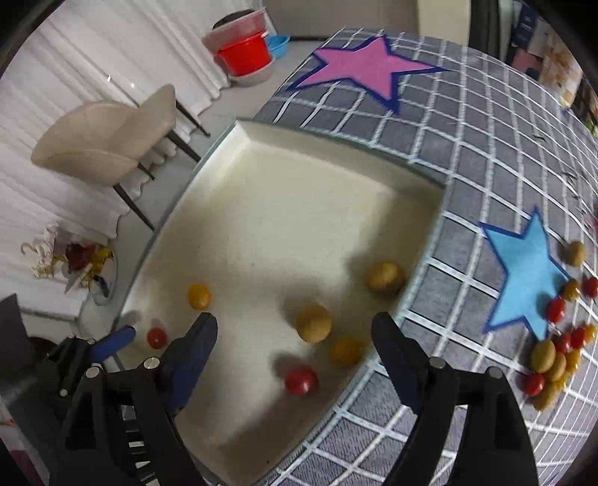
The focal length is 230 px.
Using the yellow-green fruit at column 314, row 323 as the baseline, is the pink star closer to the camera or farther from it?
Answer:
farther
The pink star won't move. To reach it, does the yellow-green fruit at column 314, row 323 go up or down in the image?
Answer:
up
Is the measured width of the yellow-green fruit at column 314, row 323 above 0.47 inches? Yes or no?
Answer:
yes
